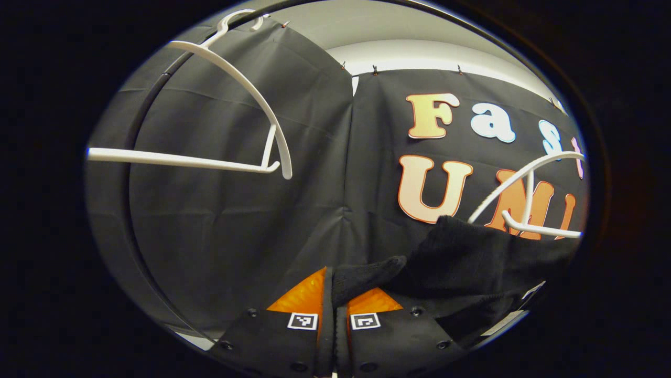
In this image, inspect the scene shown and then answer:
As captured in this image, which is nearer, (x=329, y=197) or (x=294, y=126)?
(x=294, y=126)

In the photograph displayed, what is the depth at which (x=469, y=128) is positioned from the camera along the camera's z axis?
0.552 metres

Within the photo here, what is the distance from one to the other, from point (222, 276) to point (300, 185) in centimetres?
56.5

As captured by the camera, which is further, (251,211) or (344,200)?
(344,200)

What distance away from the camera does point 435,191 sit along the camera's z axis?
0.665m

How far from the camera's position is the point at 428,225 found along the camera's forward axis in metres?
0.674

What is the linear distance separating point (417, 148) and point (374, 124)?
32.2 centimetres

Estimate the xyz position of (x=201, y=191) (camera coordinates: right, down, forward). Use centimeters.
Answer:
(-40.7, 0.0, 38.8)

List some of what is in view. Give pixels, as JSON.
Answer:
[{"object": "white hanger", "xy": [529, 194]}]

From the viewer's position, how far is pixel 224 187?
455 millimetres

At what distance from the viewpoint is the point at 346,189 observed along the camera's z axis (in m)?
0.992

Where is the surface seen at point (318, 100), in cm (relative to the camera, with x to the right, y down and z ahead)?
(-8.8, -53.1, 74.1)

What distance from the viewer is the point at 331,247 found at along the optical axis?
899 mm

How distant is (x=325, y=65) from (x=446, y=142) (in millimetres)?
819

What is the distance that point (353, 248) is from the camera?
92.7 centimetres

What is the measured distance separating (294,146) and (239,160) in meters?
0.261

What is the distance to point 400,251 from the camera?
74.4 centimetres
